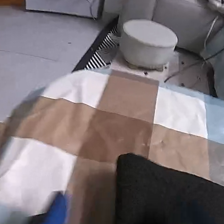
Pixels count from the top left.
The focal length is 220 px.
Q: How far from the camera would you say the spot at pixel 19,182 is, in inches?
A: 6.4 inches
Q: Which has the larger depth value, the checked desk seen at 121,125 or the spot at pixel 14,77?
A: the spot at pixel 14,77
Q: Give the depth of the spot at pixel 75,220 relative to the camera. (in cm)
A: 15.0 centimeters
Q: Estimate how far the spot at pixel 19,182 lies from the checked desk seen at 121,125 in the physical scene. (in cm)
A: 11.4 centimeters
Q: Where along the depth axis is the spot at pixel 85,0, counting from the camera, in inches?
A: 62.2 inches
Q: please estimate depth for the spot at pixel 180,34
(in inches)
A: 53.9 inches
